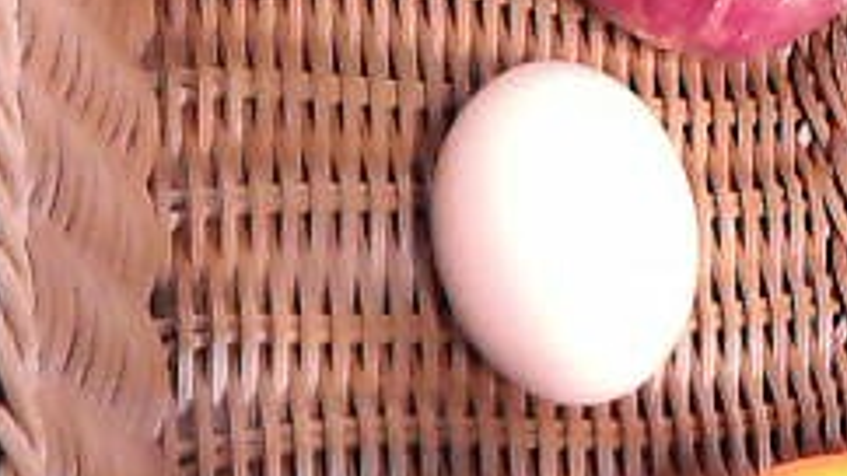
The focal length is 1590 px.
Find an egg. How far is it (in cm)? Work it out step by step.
Position in the image: (561, 225)
Opposite edges: (565, 64), (565, 404)
Apparent size = 404 − 64 = 340 px
Physical size ≈ 5.8 cm
Distance from the camera = focal length × physical size ÷ apparent size = 1590 × 5.8 ÷ 340 = 27.1 cm
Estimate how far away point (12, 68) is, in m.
0.207
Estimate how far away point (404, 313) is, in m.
0.275
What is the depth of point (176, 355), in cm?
25.8
